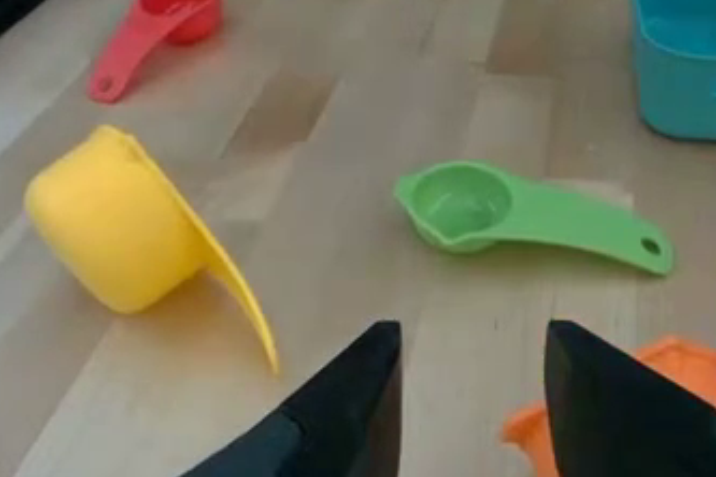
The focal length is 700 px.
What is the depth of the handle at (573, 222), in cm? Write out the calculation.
Actual size ≈ 7.8 cm
Opposite edges: (509, 209), (669, 243)
Apparent size = √((669 − 509)² + (243 − 209)²) = 164 px
Distance from the camera = focal length × actual size ÷ apparent size = 700 × 7.8 ÷ 164 = 33.3 cm
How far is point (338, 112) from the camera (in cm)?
43.9
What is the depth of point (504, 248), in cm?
34.4
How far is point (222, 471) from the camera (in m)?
0.061
